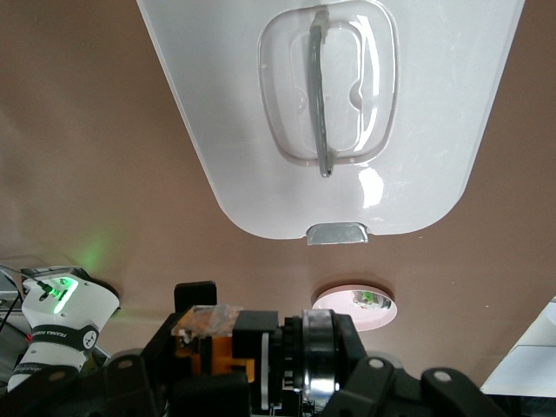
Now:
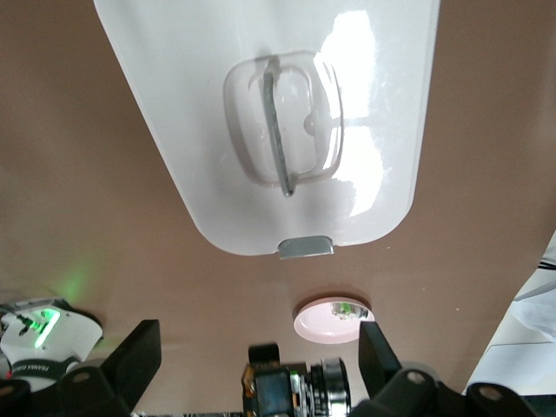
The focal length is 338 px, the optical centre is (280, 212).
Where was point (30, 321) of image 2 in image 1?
[50, 288]
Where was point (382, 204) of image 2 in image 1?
[430, 191]
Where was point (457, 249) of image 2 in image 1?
[496, 244]
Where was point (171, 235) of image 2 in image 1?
[191, 211]
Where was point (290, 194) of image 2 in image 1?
[328, 174]
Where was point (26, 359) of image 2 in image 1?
[45, 324]
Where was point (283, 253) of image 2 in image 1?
[312, 238]
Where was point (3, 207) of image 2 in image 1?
[23, 172]
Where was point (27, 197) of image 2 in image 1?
[45, 163]
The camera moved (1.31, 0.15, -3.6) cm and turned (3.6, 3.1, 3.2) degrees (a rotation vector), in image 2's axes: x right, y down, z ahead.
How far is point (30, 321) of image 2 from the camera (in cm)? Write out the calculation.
In image 1: (50, 288)
Lens distortion: small
Without the rotation = (50, 288) rotated by (-3.6, -3.1, -3.2) degrees = (23, 328)
Shift in x = 23 - 30 = -7 px, too small to triangulate
Estimated depth ≈ 73.6 cm
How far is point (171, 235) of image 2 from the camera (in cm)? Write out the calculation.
In image 1: (191, 211)
Lens distortion: small
Without the rotation = (191, 211) rotated by (-3.6, -3.1, -3.2) degrees = (172, 238)
Shift in y = 238 - 235 = 3 px, too small to triangulate
Estimated depth ≈ 59.8 cm
